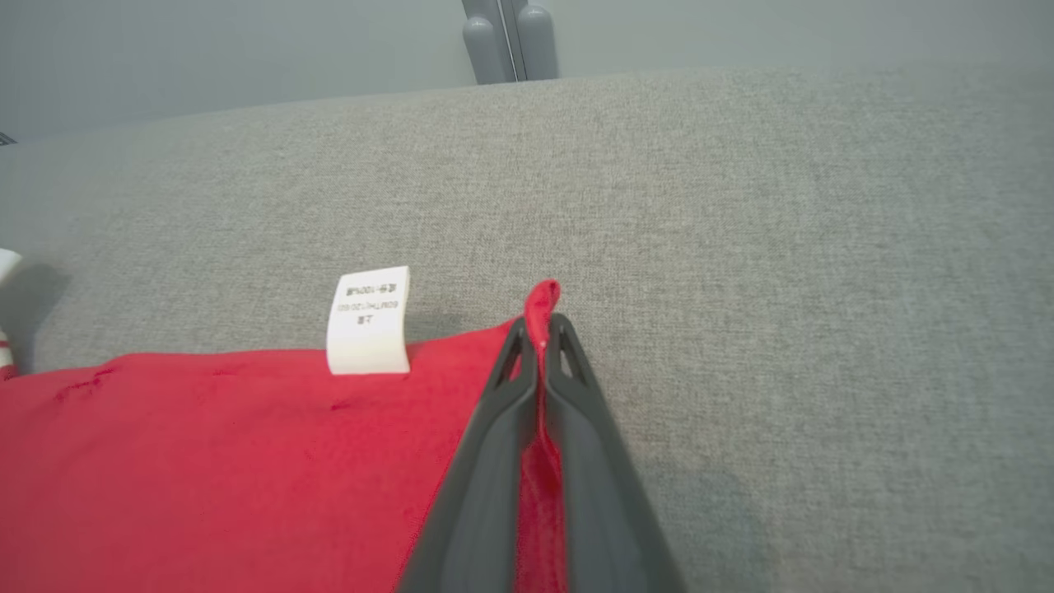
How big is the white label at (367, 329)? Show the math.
Physical size ~ 3.2 cm
Opposite edges: (367, 271), (367, 373)
Size in pixels = 373 - 271 = 102 px
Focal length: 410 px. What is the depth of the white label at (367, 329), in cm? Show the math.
Depth = focal length * physical size / size in pixels = 410 * 3.2 / 102 = 12.9 cm
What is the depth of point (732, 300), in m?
0.14
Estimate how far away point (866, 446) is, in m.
0.12
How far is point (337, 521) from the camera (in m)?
0.12
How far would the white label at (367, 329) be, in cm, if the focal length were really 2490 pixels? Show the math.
Depth = focal length * physical size / size in pixels = 2490 * 3.2 / 102 = 78.1 cm
